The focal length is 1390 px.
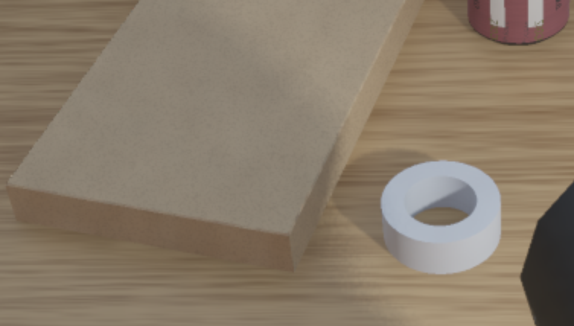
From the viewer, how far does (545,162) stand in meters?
0.648

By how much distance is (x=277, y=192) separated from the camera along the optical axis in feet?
2.022

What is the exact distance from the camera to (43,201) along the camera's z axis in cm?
63.9

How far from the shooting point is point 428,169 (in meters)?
0.624

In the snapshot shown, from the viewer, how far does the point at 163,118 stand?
664 millimetres
